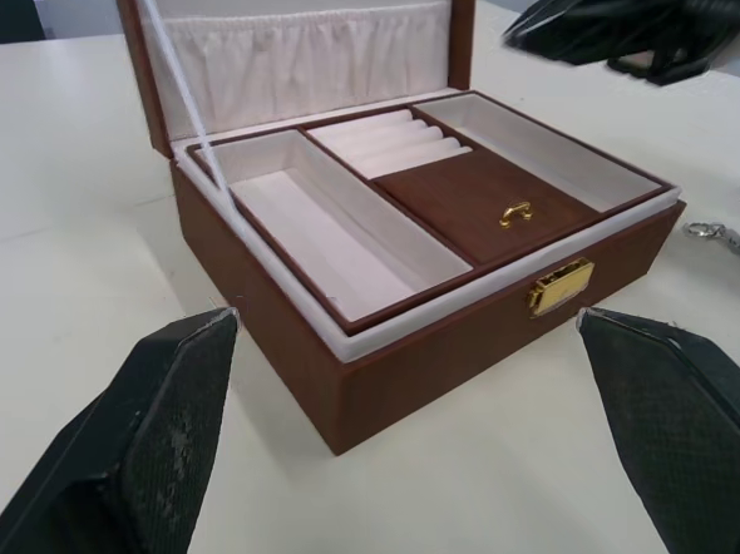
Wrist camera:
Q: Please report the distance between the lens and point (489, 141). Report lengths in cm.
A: 34.6cm
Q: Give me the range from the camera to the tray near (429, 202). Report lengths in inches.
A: 8.8in
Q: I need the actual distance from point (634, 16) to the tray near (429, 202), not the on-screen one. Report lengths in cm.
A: 11.3cm
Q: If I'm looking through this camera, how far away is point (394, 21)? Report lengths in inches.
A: 12.7in
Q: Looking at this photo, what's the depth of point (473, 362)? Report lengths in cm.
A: 21.1cm
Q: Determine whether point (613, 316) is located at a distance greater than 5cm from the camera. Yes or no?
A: yes
